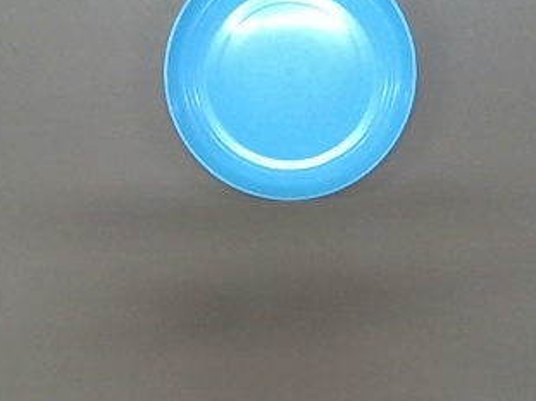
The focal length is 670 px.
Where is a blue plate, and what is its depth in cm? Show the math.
Position in the image: (290, 52)
Edges: (166, 73), (416, 73)
Size in pixels = 416 - 166 = 250 px
Real size ~ 19.6 cm
Depth = focal length * real size / size in pixels = 670 * 19.6 / 250 = 52.5 cm
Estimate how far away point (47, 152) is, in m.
0.569
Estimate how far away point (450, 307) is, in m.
0.581
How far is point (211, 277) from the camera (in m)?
0.585
